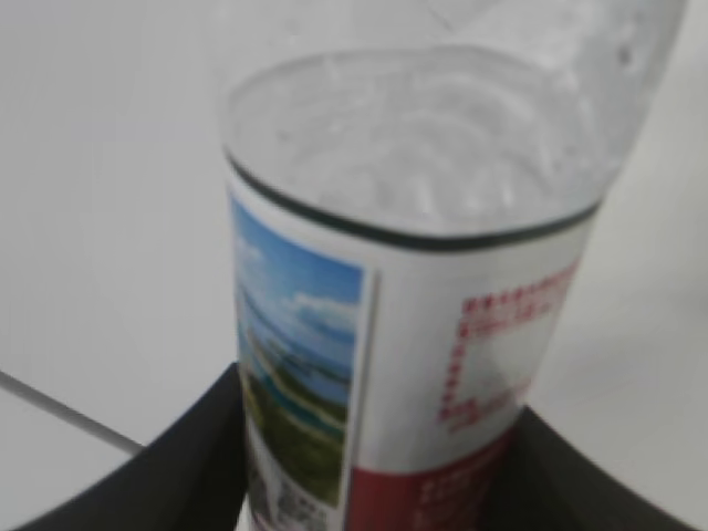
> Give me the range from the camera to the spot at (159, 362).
12.0 in.
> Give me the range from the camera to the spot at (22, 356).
12.5 in.
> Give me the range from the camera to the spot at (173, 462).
3.1 in.
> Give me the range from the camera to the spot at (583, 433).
7.1 in.
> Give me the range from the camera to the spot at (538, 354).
8.3 in.
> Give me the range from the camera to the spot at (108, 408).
12.9 in.
